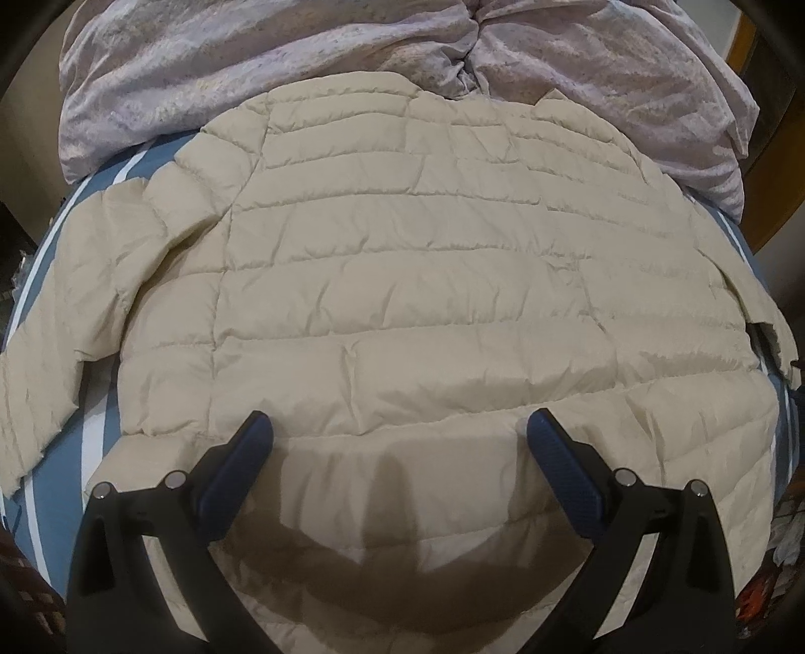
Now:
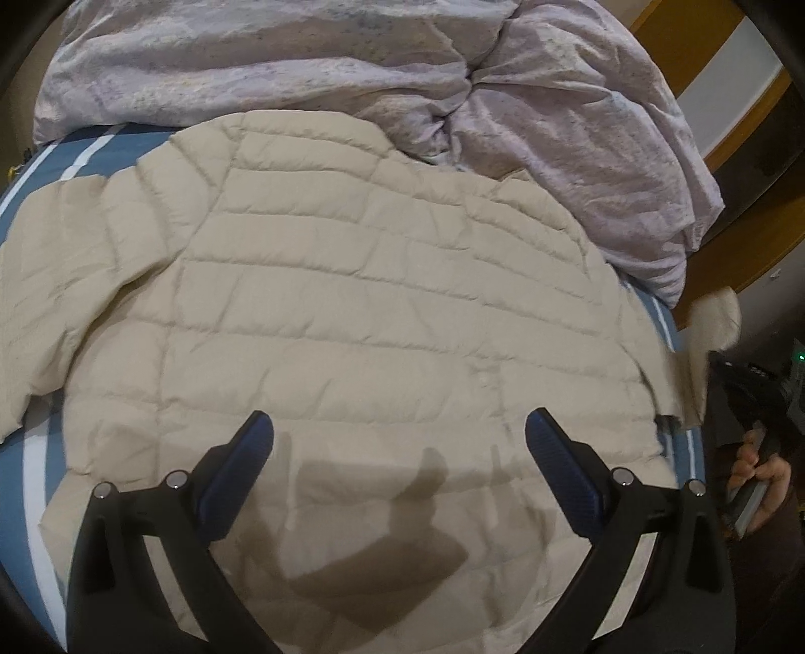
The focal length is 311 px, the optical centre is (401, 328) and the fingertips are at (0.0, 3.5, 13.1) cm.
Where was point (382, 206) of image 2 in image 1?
[421, 135]
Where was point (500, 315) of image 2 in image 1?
[567, 217]
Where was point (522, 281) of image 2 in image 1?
[582, 187]
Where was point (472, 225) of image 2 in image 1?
[518, 140]
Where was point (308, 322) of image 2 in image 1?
[364, 237]
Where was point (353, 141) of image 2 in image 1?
[379, 89]
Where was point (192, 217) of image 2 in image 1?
[235, 180]
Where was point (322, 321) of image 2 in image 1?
[379, 235]
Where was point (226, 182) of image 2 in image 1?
[264, 147]
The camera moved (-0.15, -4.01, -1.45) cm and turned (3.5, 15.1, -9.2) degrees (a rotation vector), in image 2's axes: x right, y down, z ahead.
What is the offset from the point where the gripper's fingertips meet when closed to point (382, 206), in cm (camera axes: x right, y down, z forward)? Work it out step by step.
In image 1: (421, 135)
Lens distortion: too large to triangulate
Depth by eye ≈ 22.3 cm
Right of the camera ≈ -1.4 cm
Down from the camera ≈ -9.3 cm
From the fingertips = (right, down, depth) - fingertips = (-1.4, -9.3, 22.3) - (0.0, 3.5, 13.1) = (-1.4, -12.8, 9.2) cm
Between the fingers? no
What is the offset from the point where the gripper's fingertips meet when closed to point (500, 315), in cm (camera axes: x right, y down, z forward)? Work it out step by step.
In image 1: (567, 217)
Lens distortion: too large to triangulate
Depth by eye ≈ 22.9 cm
Right of the camera ≈ 7.6 cm
Down from the camera ≈ -1.0 cm
From the fingertips = (right, down, depth) - fingertips = (7.6, -1.0, 22.9) - (0.0, 3.5, 13.1) = (7.6, -4.5, 9.8) cm
Between the fingers? no
